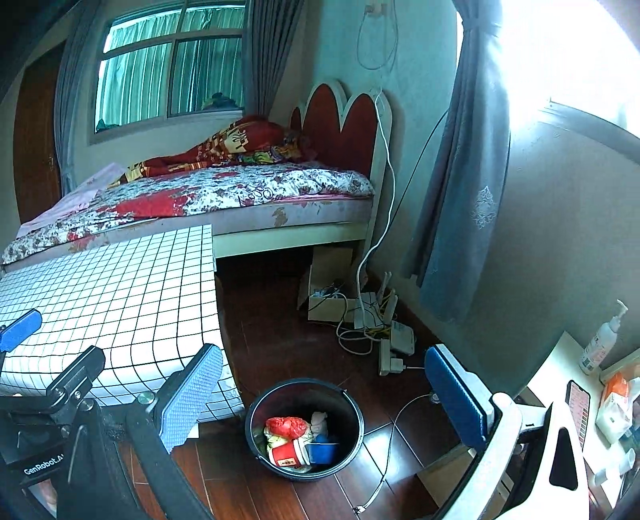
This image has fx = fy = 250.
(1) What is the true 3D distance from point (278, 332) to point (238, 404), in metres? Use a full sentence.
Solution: The distance of point (278, 332) from point (238, 404) is about 0.501 meters.
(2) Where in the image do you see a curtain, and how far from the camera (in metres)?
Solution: (460, 199), 0.522 meters
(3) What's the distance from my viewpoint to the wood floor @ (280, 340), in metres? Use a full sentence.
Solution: The wood floor @ (280, 340) lies at roughly 0.915 meters from the camera.
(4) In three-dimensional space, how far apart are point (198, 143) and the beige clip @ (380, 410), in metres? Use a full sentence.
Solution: The camera can't see the beige clip from here.
